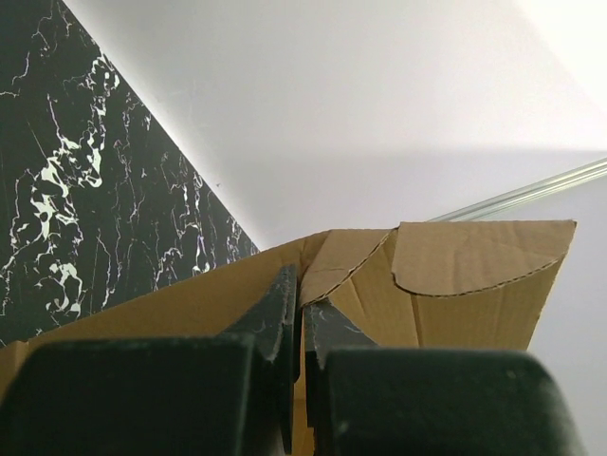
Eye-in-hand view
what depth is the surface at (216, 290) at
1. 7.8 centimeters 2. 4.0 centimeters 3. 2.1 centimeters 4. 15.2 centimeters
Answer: 4
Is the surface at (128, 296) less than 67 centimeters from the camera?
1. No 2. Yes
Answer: 2
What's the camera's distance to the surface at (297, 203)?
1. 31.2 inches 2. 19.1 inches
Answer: 1
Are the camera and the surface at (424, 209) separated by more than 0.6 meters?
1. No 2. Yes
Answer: 2
